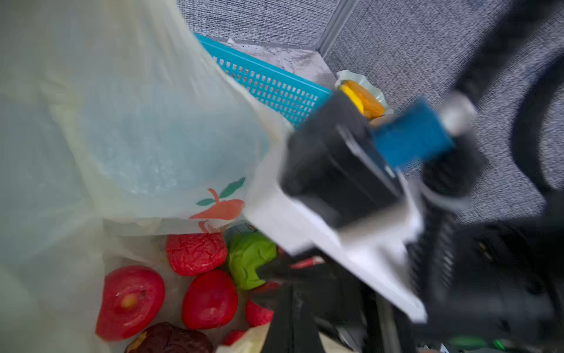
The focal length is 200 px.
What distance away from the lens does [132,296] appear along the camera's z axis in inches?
7.71

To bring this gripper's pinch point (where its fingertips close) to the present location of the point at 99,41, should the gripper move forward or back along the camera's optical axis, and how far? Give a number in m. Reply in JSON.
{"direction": "back", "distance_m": 0.020}

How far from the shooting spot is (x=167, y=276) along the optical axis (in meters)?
0.239

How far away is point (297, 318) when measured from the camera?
70 millimetres

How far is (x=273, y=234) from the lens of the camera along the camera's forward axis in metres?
0.066

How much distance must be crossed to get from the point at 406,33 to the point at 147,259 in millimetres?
748

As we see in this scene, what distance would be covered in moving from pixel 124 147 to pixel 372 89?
68.0 centimetres

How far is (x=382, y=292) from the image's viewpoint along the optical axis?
0.262ft

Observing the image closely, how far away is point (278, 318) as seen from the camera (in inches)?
2.76

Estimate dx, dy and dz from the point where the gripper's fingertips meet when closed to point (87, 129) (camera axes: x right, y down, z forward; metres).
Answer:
(-0.106, -0.075, 0.009)

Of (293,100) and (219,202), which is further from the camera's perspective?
(293,100)

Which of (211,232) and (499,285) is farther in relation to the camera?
(211,232)

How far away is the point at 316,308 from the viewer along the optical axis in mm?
107

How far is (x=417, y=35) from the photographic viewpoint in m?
0.528

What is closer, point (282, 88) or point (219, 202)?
point (219, 202)

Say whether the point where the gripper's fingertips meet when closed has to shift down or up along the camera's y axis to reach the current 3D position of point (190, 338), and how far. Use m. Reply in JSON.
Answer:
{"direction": "down", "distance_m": 0.104}

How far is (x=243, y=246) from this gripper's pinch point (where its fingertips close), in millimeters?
169

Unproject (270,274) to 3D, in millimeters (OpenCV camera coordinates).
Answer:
(-13, 64, 143)

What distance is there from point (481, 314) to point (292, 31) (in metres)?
0.744

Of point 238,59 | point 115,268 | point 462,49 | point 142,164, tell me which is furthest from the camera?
point 462,49

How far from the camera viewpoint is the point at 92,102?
3.71 inches

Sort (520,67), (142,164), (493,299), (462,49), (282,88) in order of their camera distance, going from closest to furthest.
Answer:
(493,299)
(142,164)
(282,88)
(520,67)
(462,49)

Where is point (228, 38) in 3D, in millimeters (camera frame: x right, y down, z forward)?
(-158, -349, 521)

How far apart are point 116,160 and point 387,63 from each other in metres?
0.706

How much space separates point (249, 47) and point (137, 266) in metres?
0.517

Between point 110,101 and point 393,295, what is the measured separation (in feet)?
0.497

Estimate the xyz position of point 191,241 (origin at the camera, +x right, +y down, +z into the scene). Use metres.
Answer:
(-0.116, 0.069, 0.236)
